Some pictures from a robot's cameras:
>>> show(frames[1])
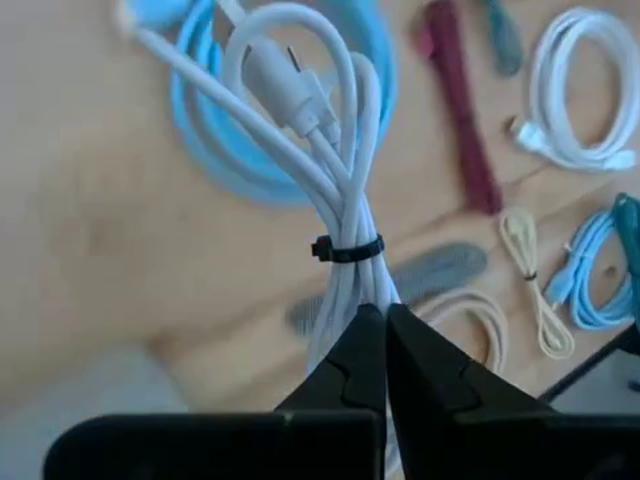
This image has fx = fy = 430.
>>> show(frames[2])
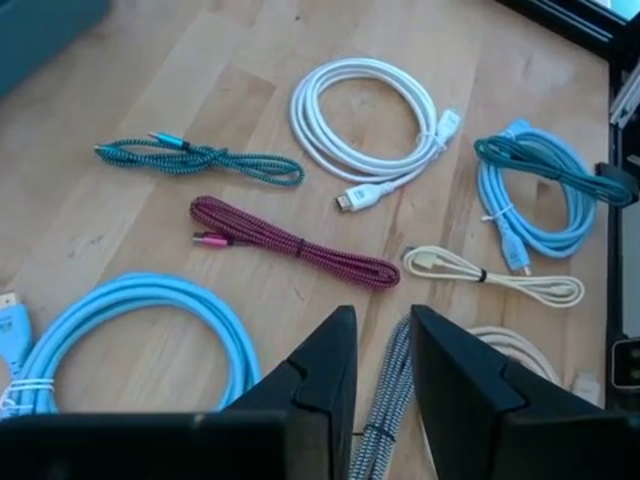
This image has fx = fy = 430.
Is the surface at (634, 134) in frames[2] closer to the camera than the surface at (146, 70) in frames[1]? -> No
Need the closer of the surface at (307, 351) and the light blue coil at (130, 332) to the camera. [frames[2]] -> surface at (307, 351)
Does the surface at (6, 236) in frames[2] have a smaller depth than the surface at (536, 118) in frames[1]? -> Yes
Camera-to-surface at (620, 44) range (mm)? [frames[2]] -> 547
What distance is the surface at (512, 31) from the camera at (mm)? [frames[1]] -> 337
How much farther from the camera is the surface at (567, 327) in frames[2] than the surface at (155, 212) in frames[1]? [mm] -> 127
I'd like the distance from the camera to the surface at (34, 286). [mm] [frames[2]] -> 289
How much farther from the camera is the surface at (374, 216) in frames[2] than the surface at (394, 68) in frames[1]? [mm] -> 93
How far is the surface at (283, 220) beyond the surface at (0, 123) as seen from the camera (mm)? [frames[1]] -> 69
